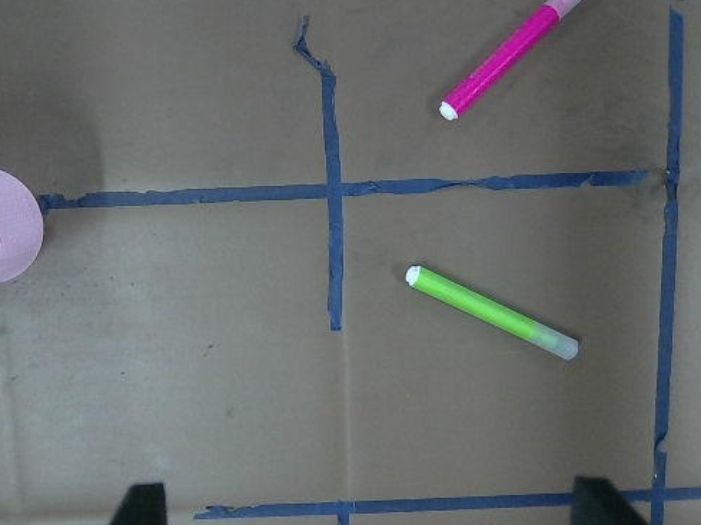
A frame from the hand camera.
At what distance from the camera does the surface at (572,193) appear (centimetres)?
47.1 centimetres.
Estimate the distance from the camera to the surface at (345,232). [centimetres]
46.7 centimetres.
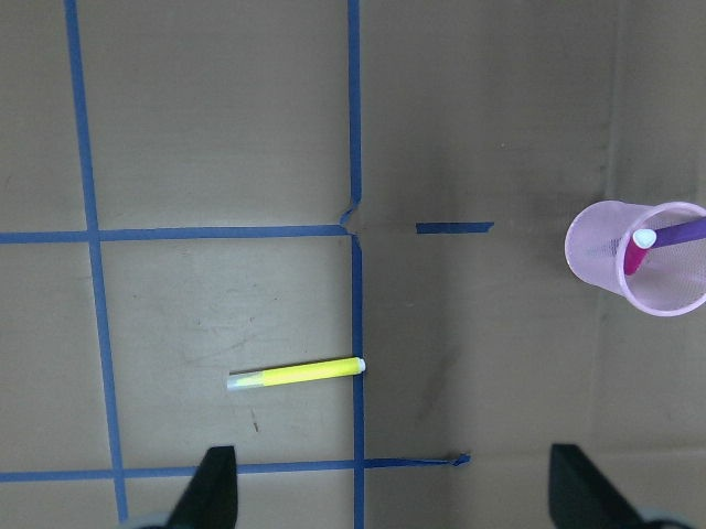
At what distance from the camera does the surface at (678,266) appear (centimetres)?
44.0 centimetres.
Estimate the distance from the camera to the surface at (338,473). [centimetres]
51.7 centimetres.
